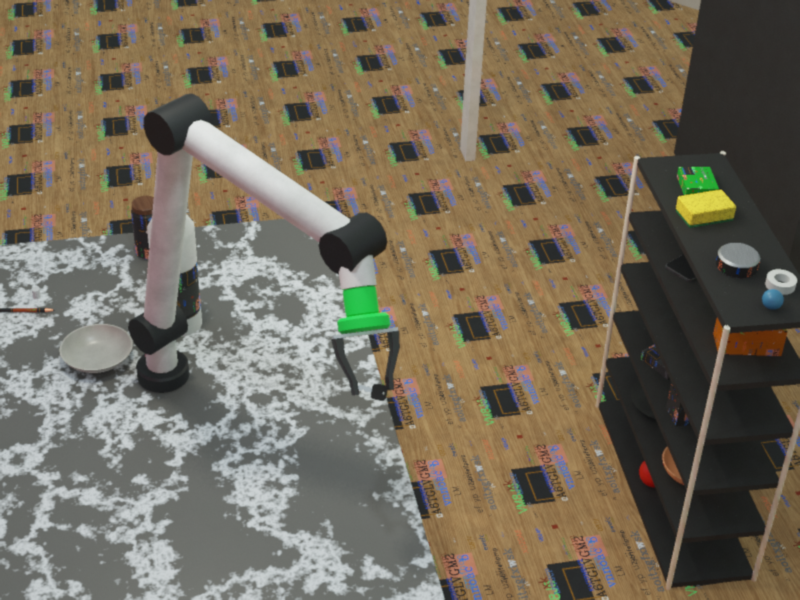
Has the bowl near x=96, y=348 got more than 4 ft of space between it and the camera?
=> yes
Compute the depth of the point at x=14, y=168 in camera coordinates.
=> around 14.5 ft
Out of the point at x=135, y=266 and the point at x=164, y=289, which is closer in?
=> the point at x=164, y=289
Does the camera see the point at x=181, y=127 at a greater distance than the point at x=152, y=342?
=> no
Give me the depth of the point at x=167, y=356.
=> around 8.3 ft
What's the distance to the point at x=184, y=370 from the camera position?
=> around 8.4 ft
